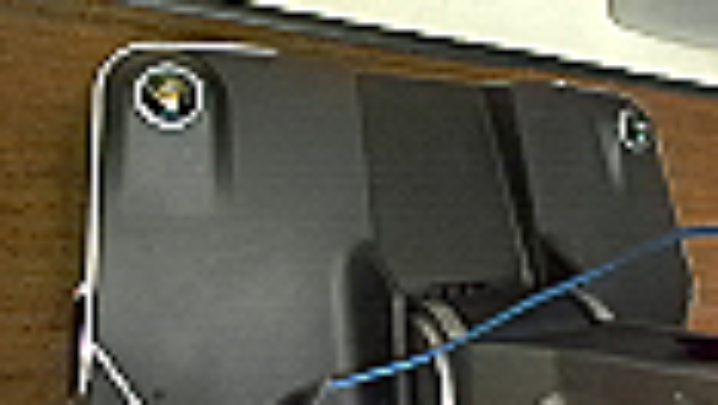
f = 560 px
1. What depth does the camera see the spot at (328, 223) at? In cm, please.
51cm
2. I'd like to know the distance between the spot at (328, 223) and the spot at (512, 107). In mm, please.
270mm
